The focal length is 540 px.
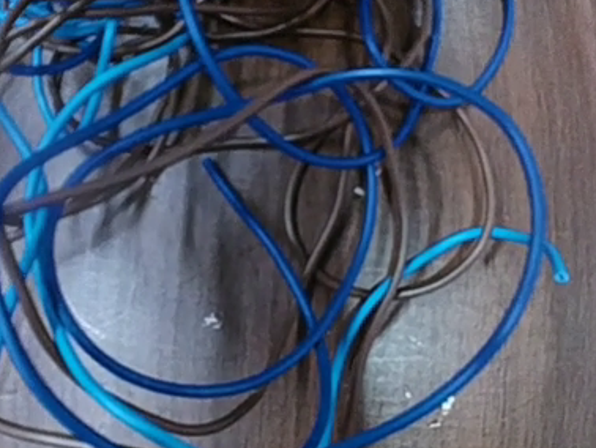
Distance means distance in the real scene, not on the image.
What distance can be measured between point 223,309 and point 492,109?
6.5 centimetres

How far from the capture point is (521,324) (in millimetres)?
101

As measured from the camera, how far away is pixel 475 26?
108 mm

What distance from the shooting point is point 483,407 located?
99 millimetres

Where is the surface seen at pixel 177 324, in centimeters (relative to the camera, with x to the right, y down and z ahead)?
(-2.4, 2.0, 10.4)

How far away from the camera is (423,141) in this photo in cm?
10.6

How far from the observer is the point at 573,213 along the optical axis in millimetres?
102

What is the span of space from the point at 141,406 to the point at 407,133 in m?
0.077

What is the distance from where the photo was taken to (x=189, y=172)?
0.351 feet

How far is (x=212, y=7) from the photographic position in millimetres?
106

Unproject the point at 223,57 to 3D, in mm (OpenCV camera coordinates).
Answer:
(-16, -35, 107)

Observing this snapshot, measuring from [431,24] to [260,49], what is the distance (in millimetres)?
36

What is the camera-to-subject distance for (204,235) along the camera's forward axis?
0.346 ft

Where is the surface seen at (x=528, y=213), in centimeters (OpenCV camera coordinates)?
(4.7, -0.2, 10.3)

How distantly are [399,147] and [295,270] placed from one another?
0.032 metres

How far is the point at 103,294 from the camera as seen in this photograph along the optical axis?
0.345 ft

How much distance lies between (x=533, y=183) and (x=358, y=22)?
0.050 metres

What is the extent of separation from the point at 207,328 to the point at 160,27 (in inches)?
2.40
